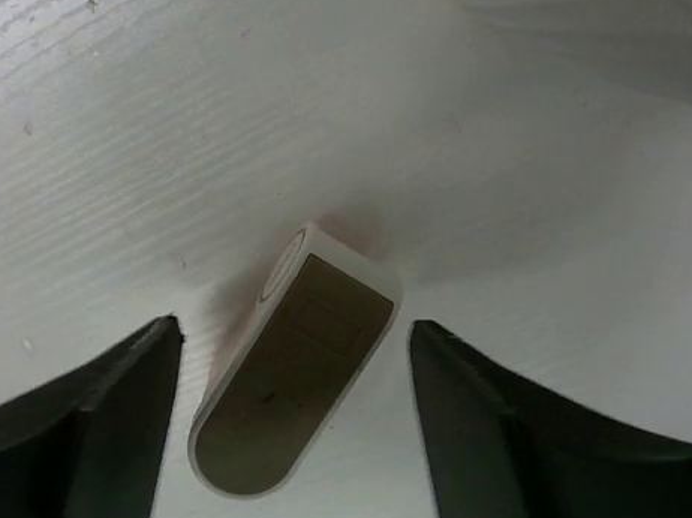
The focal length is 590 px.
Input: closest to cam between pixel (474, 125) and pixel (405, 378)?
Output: pixel (474, 125)
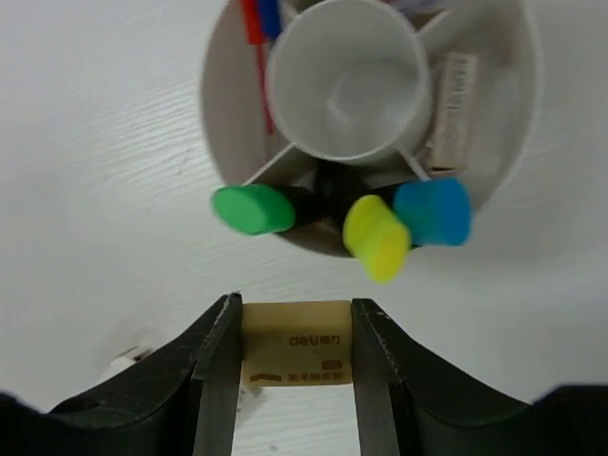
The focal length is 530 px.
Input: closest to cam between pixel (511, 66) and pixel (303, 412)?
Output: pixel (511, 66)
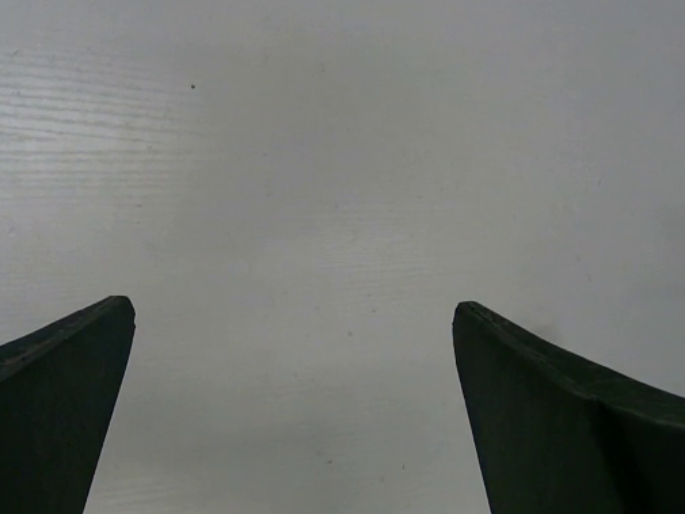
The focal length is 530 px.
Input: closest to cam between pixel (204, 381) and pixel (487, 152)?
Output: pixel (204, 381)
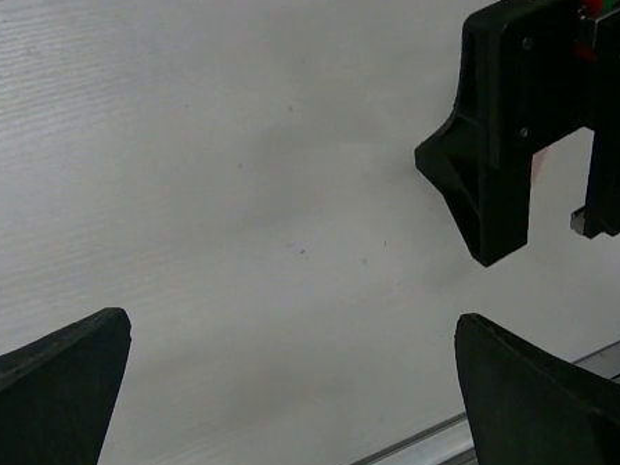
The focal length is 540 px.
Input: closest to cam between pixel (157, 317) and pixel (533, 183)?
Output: pixel (157, 317)
